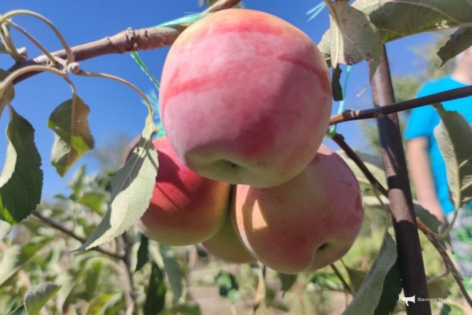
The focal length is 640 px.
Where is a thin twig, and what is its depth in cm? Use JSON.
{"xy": [74, 235], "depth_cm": 55.7}
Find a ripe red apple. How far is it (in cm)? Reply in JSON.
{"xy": [245, 97], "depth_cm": 27.9}
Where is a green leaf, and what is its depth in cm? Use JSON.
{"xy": [128, 192], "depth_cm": 33.1}
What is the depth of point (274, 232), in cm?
33.6
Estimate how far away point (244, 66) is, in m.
0.284
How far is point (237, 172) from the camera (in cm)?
30.4
